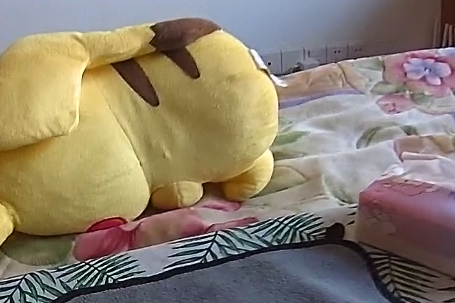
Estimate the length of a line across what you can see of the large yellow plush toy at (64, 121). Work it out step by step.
Real size ~ 22.4 cm
Opposite edges: (37, 34), (96, 221)
Size in the image = sqrt((96 - 37)**2 + (221 - 34)**2) = 196 px
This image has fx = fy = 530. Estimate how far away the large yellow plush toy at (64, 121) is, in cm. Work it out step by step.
Distance = focal length * real size / size in the image = 530 * 22.4 / 196 = 60.6 cm
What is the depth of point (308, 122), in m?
0.81
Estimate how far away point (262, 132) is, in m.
0.62
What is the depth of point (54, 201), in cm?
56.5
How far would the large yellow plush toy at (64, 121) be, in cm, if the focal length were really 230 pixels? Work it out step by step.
Distance = focal length * real size / size in the image = 230 * 22.4 / 196 = 26.3 cm
